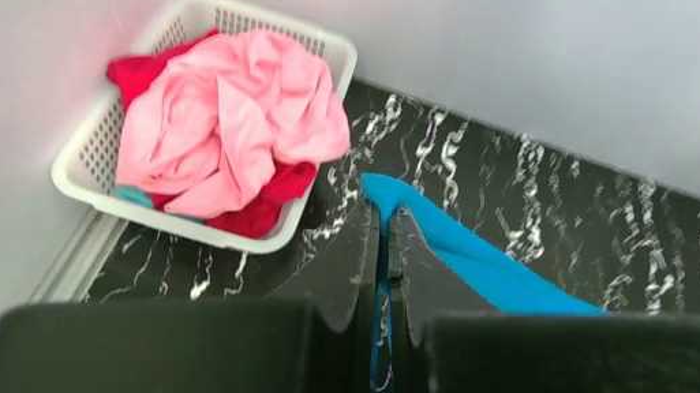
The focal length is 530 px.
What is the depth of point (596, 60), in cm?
73.8
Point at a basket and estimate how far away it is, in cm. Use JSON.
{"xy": [83, 168], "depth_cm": 58.5}
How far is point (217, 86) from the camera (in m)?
0.590
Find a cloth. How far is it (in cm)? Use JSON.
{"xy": [244, 101], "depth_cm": 59.7}
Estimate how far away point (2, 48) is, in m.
0.433
